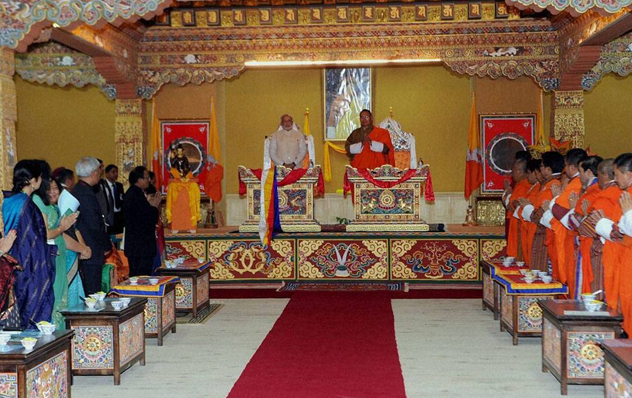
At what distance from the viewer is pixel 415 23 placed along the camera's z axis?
33.1 feet

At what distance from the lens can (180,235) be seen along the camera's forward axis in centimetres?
939

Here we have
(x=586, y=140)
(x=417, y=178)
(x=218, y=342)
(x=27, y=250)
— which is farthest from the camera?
(x=586, y=140)

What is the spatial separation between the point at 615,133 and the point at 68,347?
32.7 feet

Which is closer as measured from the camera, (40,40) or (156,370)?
(156,370)

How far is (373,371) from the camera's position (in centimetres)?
525

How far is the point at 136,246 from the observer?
277 inches

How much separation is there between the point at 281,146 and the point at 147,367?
5.04 metres

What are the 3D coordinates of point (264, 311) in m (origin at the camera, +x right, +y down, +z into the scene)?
(-0.54, 1.18, 7.71)

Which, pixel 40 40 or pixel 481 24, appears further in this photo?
pixel 481 24

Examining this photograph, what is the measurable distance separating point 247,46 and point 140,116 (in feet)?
5.91

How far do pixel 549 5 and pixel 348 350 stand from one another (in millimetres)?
3234

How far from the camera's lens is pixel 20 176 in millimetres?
4659

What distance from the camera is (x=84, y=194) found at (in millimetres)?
5800

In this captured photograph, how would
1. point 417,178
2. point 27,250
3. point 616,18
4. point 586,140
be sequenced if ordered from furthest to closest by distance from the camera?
point 586,140
point 417,178
point 616,18
point 27,250

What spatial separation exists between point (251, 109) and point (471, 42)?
4.27 metres

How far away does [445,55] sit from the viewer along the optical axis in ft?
33.4

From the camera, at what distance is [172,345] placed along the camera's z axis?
242 inches

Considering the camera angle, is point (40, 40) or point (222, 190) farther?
point (222, 190)

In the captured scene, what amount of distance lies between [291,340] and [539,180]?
300 cm

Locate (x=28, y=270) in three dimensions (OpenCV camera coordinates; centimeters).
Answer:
(-181, 45, 463)

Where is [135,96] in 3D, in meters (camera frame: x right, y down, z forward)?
(-2.54, -1.45, 10.34)

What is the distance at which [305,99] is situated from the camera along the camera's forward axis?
12.7m
